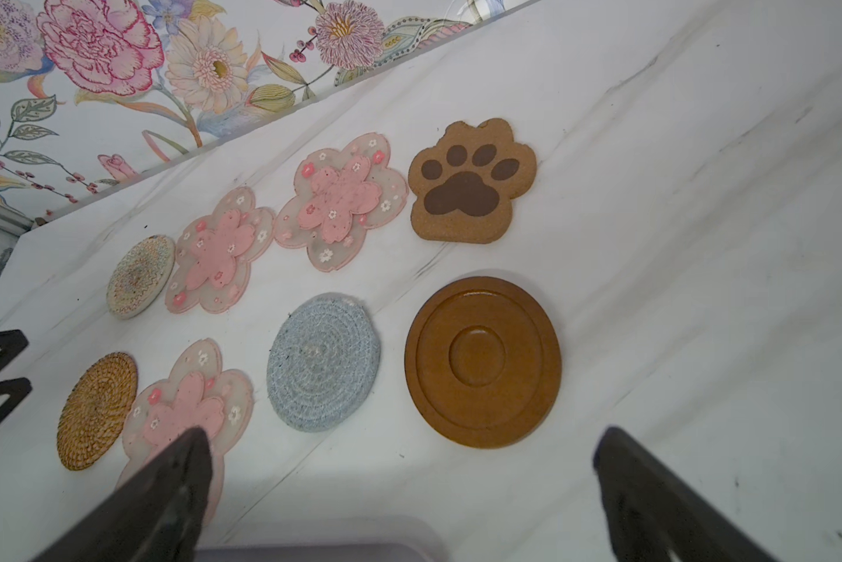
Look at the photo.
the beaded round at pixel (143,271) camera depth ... 49.1 cm
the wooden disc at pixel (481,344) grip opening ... 10.8 cm
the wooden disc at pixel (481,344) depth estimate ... 28.0 cm
